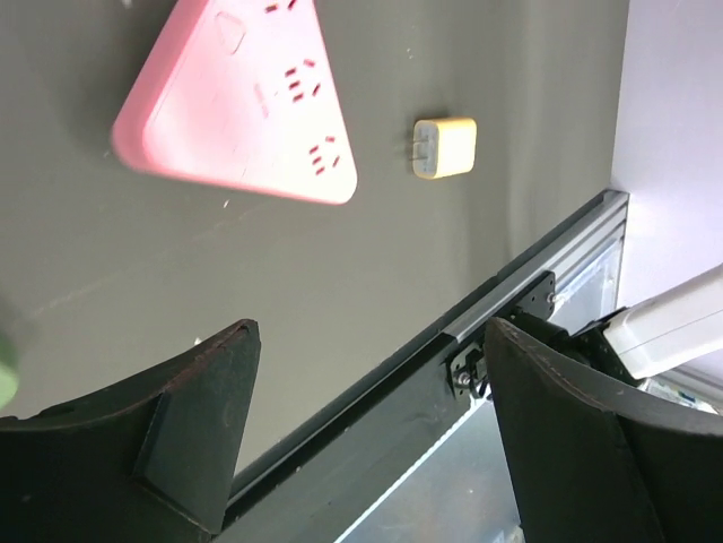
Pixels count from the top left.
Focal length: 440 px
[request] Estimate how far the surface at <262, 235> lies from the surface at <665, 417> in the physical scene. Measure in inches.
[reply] ~9.7 inches
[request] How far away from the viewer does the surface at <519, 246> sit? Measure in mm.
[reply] ~495 millimetres
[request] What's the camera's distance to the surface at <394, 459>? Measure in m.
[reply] ~0.453 metres
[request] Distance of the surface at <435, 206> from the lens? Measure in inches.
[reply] ~15.1 inches
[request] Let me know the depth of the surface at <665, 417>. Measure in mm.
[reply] ~68 millimetres
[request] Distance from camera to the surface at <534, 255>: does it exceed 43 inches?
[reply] No
